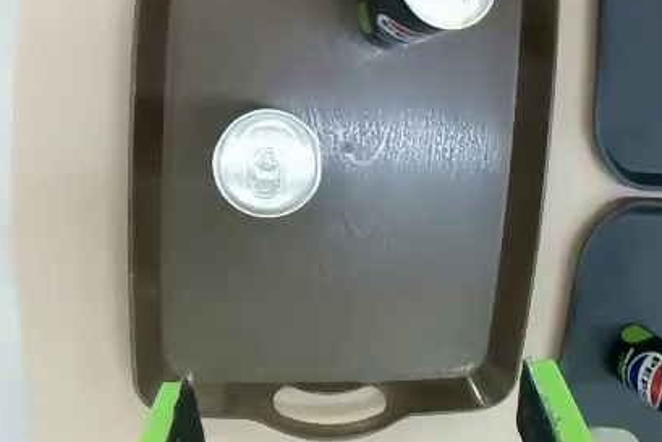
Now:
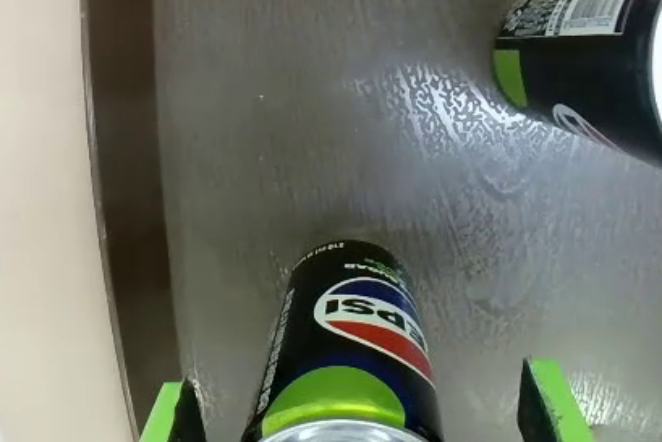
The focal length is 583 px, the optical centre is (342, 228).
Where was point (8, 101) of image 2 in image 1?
[75, 20]
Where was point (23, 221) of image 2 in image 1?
[71, 95]
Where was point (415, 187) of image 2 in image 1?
[312, 83]
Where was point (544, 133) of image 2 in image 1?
[388, 57]
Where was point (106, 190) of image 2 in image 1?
[138, 67]
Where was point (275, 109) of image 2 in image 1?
[236, 34]
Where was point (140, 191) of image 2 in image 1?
[154, 74]
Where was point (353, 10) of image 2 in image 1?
out of view
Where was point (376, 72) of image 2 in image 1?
[293, 18]
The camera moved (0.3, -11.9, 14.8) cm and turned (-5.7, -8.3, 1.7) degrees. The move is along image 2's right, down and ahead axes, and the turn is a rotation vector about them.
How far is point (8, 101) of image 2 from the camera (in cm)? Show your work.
Same point in image 1: (75, 20)
Lens distortion: too large to triangulate
Depth ~ 20.9 cm
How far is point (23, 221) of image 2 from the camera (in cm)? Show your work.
Same point in image 1: (71, 95)
Lens distortion: too large to triangulate
Depth ~ 22.5 cm
